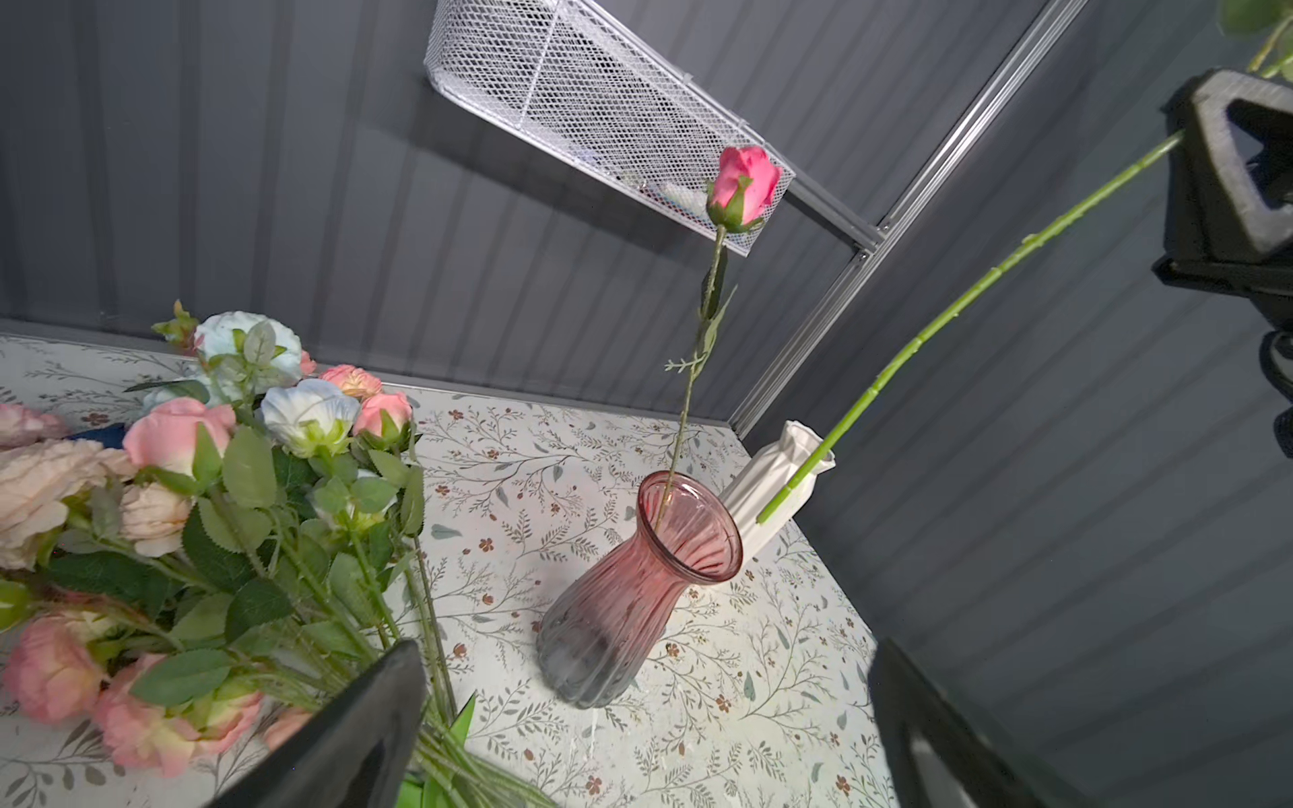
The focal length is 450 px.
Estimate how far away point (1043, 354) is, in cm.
66.1
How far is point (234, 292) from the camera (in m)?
0.50
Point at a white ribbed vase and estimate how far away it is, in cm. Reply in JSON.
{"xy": [770, 469], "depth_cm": 54.0}
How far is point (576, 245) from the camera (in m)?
0.63
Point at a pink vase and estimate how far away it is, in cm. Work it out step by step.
Location: (603, 624)
Edges: (563, 698), (714, 494)
Size in the image = √((714 - 563)² + (698 - 494)²) = 254 px
Actual size ≈ 22.0 cm
Distance from the camera = focal length · actual size / size in the image = 450 · 22.0 / 254 = 39.0 cm
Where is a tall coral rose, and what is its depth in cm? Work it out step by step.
Location: (159, 442)
Edges: (173, 471), (184, 398)
Size in the image = √((184 - 173)² + (471 - 398)²) = 74 px
Actual size ≈ 4.6 cm
Distance from the camera = focal length · actual size / size in the image = 450 · 4.6 / 74 = 28.0 cm
